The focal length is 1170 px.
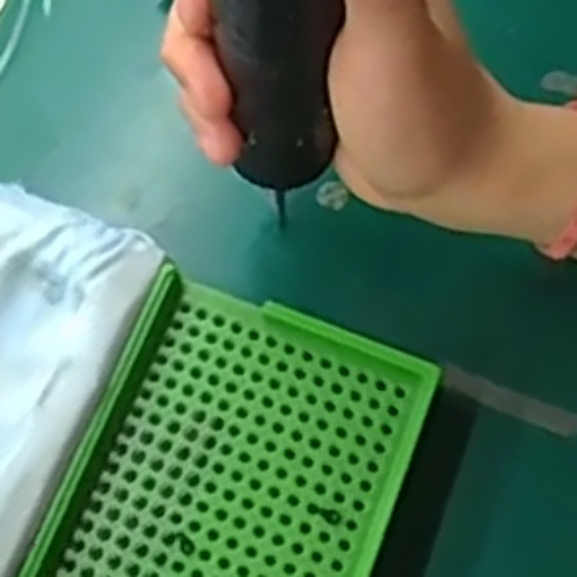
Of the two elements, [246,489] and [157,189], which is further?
[157,189]

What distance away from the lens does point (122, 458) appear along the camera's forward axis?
14.10 inches

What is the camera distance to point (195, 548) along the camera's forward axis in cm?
34.9

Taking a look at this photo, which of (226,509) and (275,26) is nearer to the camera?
(275,26)

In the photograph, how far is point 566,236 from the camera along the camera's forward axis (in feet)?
1.091

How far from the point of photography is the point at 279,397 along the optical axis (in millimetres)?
364

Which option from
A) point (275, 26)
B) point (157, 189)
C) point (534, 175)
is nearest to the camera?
point (275, 26)

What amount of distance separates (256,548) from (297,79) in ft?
0.453

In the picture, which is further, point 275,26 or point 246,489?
point 246,489

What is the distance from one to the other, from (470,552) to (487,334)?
6.6cm

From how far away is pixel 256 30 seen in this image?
0.936 feet

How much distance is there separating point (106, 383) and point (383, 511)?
89mm

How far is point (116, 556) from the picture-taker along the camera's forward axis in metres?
0.349

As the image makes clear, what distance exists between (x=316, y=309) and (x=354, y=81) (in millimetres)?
117

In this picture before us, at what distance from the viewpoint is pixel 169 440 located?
1.180 ft

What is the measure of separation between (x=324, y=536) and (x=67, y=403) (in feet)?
0.275

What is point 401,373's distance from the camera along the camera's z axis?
360mm

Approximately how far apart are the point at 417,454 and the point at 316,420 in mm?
31

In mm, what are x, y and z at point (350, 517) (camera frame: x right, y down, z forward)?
(17, 66, 351)

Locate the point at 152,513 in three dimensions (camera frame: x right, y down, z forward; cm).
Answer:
(-4.1, 6.6, 35.3)

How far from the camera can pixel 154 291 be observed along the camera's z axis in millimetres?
364

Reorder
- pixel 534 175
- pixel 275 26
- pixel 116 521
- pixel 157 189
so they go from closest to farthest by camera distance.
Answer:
pixel 275 26
pixel 534 175
pixel 116 521
pixel 157 189

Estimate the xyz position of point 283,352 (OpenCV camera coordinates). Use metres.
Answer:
(-0.002, 0.019, 0.367)
